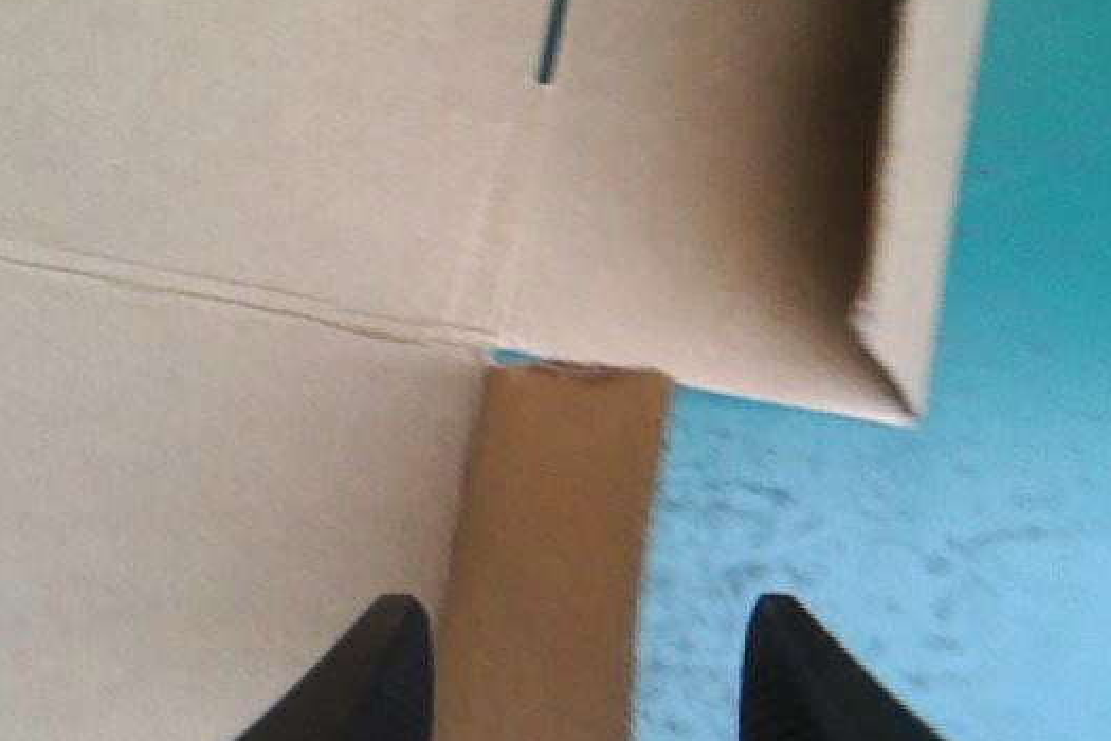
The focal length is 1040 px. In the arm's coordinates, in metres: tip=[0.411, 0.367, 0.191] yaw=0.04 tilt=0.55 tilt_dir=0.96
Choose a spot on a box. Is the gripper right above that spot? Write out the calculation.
Box: at (238, 202)
Where the gripper would land: (405, 576)
Error right in the picture ≈ -0.036 m
Error up in the picture ≈ 0.076 m
Picture right, in the arm's axes = (cos(yaw), sin(yaw)) = (cos(0.04), sin(0.04)) = (0.999, 0.040)
Picture up, in the arm's axes = (-sin(yaw), cos(yaw)) = (-0.040, 0.999)
Move = error right * picture right + error up * picture up = -0.036 * (0.999, 0.040) + 0.076 * (-0.040, 0.999) = (-0.039, 0.074) m
Target = tip + move = (0.411, 0.367) + (-0.039, 0.074) = (0.372, 0.441) m
Length of the move = sqrt((-0.039)^2 + 0.074^2) = 0.084 m
Lined up (within 0.02 m)? 0.084 >= 0.02, so no
